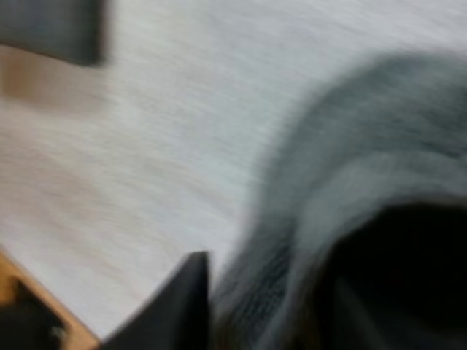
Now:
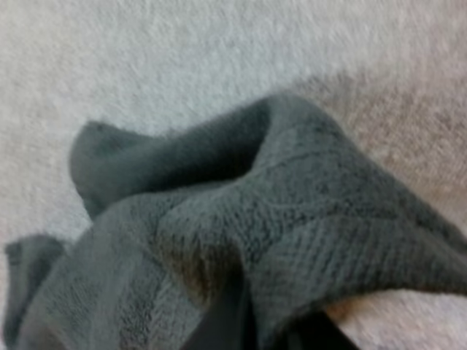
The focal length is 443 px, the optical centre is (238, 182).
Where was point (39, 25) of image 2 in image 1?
out of view
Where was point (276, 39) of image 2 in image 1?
out of view
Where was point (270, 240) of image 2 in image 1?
moved
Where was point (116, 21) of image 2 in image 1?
out of view
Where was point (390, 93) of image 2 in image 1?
out of view
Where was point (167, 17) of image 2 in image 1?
out of view
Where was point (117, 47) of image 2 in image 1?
out of view
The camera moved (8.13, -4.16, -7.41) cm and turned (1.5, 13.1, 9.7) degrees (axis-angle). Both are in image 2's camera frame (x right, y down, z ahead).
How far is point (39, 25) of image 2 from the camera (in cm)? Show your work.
Match in image 1: out of view, so can't triangulate
Depth ≈ 30.1 cm
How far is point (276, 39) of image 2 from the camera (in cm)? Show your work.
Match in image 1: out of view, so can't triangulate
Depth ≈ 25.2 cm
